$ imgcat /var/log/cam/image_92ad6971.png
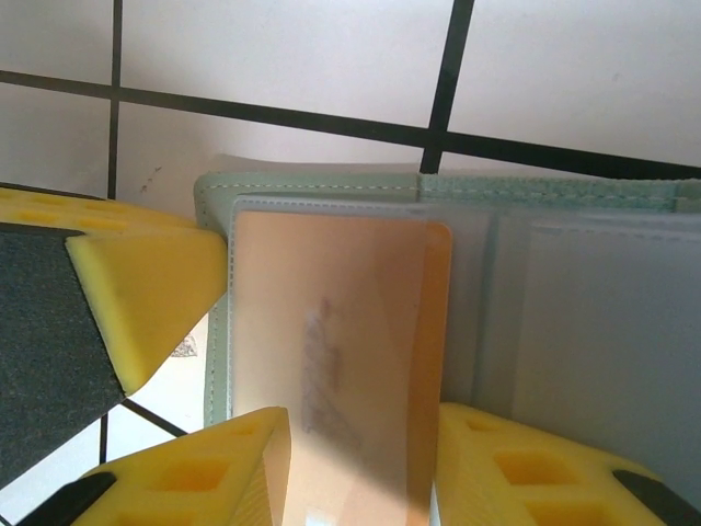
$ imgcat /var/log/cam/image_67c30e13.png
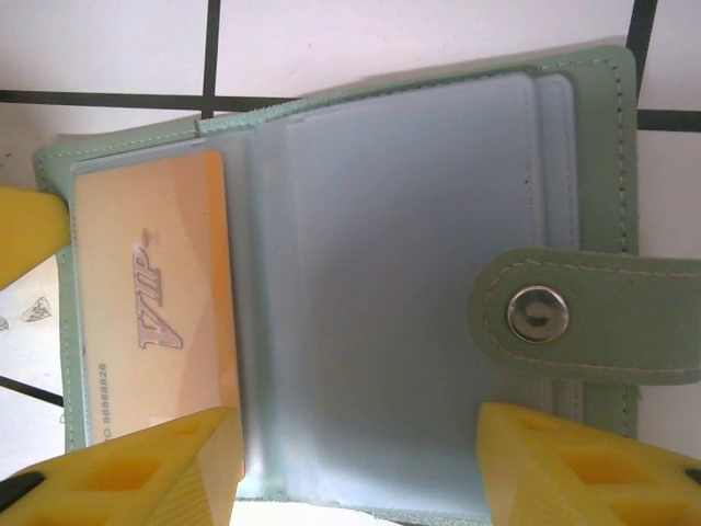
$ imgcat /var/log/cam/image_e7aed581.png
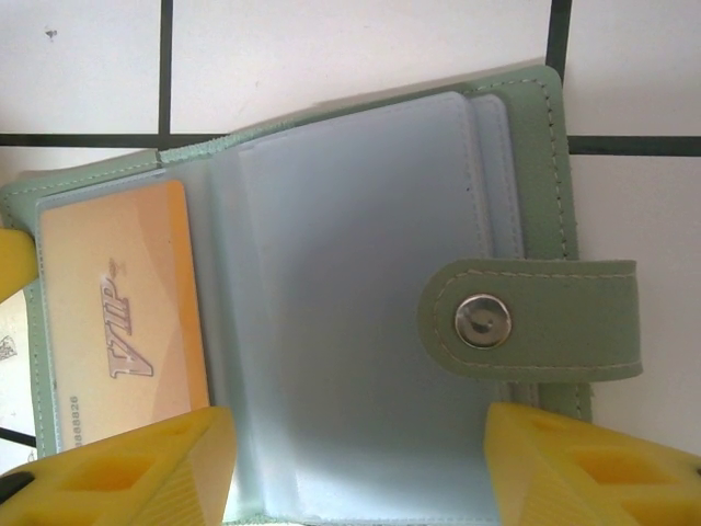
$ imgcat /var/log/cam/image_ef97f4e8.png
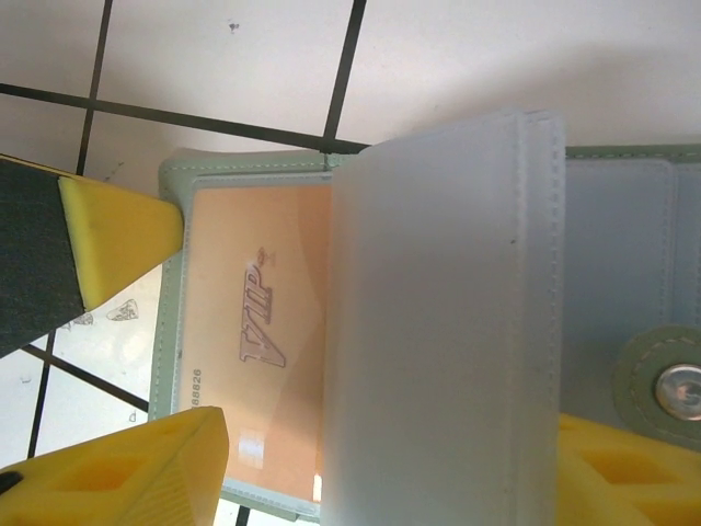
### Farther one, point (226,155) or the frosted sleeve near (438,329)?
Point (226,155), it's more distant.

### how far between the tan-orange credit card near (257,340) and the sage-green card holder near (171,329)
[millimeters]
About 37 millimeters apart.

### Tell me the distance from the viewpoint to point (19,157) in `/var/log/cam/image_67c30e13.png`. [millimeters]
It's roughly 143 millimeters from the lens.

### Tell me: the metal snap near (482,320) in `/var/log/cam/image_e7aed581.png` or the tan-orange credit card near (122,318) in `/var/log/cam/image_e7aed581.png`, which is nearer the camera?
The metal snap, I think.

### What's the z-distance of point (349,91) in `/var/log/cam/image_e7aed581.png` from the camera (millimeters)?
It's about 104 millimeters away.

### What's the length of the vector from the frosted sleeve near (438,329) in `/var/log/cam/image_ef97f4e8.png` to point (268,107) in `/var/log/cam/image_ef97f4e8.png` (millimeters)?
Just about 94 millimeters.

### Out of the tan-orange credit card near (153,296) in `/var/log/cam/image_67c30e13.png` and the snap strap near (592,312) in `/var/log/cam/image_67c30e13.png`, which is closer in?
The snap strap is closer to the camera.

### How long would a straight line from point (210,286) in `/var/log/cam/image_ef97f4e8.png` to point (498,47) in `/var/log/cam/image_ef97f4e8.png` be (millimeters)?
They're about 104 millimeters apart.

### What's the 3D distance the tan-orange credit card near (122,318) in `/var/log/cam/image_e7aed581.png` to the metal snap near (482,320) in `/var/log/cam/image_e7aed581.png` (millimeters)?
Estimated: 97 millimeters.

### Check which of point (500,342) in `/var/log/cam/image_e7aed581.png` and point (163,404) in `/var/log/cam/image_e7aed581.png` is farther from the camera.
Probably point (163,404) in `/var/log/cam/image_e7aed581.png`.

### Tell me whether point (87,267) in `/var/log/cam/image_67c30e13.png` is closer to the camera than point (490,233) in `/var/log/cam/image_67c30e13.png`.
no

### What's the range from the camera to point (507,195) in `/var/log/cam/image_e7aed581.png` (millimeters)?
It's 92 millimeters away.

